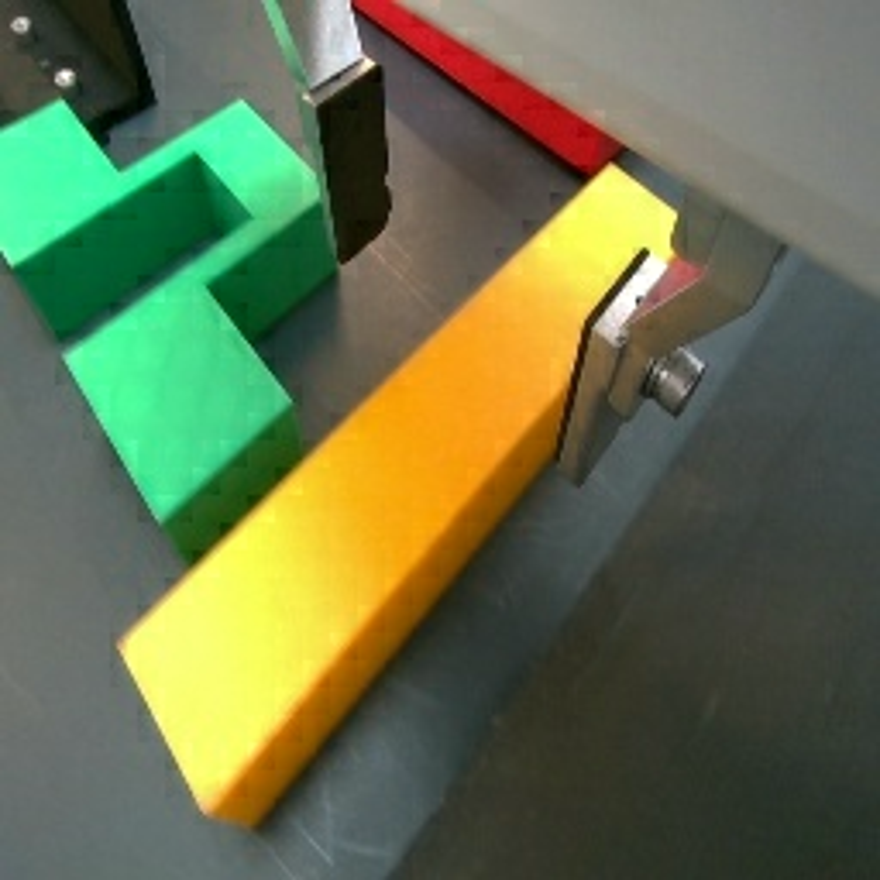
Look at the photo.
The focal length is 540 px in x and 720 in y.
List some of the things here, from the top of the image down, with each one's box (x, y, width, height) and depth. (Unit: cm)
1. red block: [354, 0, 268, 175], 24.3 cm
2. black metal bracket: [0, 0, 155, 138], 27.8 cm
3. green block: [0, 103, 337, 237], 20.7 cm
4. yellow rectangular block: [120, 168, 554, 657], 12.3 cm
5. green block: [65, 278, 234, 282], 15.6 cm

